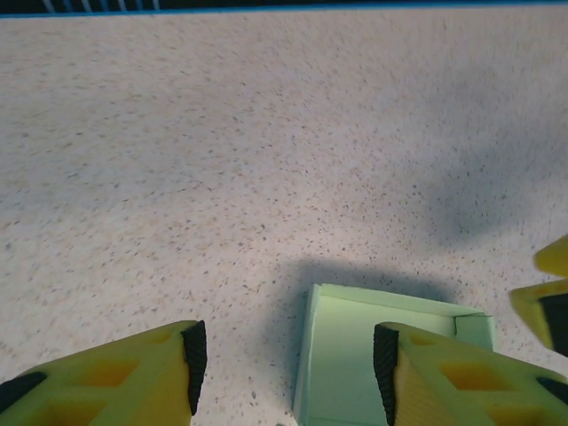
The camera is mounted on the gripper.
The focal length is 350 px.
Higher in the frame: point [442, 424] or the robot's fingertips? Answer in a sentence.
The robot's fingertips are higher in the frame.
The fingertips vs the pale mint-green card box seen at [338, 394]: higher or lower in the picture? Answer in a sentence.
In the picture, the fingertips appear higher than the pale mint-green card box seen at [338, 394].
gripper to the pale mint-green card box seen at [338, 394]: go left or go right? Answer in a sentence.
Measured against the claw, the pale mint-green card box lies right.
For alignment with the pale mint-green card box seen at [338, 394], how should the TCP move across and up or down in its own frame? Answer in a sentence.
Aligning the claw with the pale mint-green card box seen at [338, 394] in the tool frame takes 0.042 metres to the right and 0.192 metres down.
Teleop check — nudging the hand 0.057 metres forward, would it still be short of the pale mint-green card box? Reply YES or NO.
YES
